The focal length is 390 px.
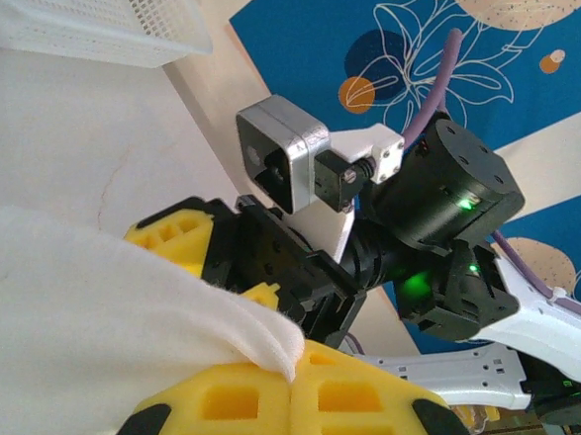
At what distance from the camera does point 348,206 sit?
176 mm

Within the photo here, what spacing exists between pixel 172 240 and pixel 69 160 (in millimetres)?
335

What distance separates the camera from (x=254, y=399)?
0.072 meters

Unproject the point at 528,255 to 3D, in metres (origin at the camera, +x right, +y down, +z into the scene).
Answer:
(0.406, 0.065, 0.665)

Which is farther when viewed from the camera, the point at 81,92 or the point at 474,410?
the point at 474,410

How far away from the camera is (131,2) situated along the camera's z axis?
644mm

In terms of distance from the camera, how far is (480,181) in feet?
0.658

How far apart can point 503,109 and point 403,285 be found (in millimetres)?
458

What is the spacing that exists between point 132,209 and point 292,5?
42.0 centimetres

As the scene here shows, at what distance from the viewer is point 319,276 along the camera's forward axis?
18.0 cm

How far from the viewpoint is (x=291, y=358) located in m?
0.077

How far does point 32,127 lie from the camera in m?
0.425

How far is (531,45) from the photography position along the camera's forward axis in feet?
1.828

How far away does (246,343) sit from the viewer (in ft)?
0.250

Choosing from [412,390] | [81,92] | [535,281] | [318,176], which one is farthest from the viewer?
[81,92]

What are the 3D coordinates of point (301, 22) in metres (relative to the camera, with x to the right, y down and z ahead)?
(0.018, -0.324, 0.641)

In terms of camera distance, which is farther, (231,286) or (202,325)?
(231,286)

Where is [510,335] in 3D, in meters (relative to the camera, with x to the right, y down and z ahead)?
(0.179, 0.096, 0.317)

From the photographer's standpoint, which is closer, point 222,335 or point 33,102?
point 222,335

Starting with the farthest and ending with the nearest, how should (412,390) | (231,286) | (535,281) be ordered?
(535,281) > (231,286) > (412,390)

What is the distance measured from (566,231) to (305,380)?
718 millimetres

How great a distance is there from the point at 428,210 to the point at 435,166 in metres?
0.025

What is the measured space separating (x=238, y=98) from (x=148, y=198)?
0.291 meters
